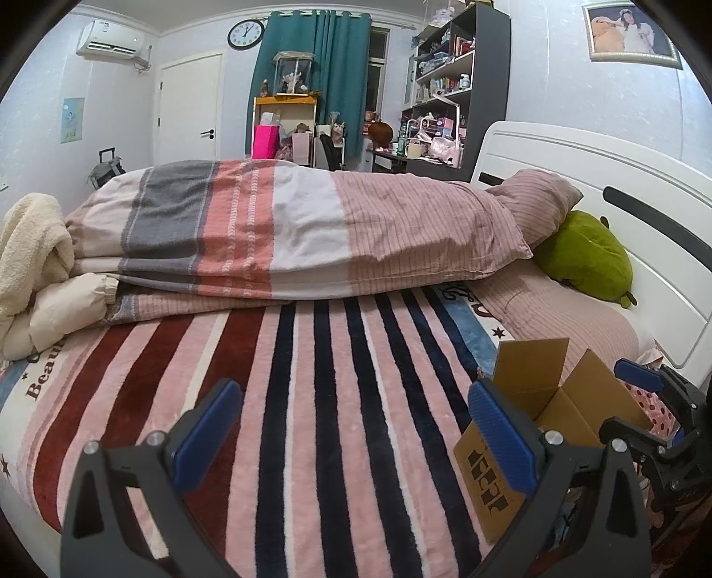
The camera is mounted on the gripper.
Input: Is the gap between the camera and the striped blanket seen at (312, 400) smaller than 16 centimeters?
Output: no
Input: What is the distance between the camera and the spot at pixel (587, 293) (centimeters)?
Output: roughly 54.7 centimeters
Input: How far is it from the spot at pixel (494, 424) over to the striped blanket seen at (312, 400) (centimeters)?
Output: roughly 32.9 centimeters
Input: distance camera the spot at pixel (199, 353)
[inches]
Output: roughly 16.4 inches
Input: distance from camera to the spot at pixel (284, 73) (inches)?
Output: roughly 75.4 inches
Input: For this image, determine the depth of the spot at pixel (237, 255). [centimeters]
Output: roughly 51.8 centimeters
